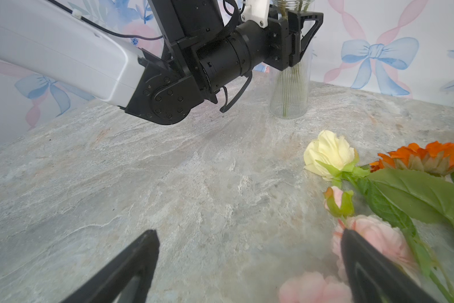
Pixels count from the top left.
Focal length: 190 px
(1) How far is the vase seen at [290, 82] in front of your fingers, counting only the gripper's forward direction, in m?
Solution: 0.309 meters
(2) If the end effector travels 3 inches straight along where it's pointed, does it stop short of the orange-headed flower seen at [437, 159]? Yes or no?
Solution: yes
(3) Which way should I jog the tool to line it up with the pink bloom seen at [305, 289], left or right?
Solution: right
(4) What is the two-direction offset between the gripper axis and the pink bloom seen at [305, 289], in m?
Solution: 0.049 meters to the right; 0.096 meters down
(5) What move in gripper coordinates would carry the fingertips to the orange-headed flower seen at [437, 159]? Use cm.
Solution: 21.7 centimeters to the right; 4.0 centimeters down; 11.8 centimeters forward
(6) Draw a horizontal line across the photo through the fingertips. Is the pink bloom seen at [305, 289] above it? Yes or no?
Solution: no
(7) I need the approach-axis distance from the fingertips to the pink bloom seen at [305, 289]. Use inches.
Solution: 1.0 inches
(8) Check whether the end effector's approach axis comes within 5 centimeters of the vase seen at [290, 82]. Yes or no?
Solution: no
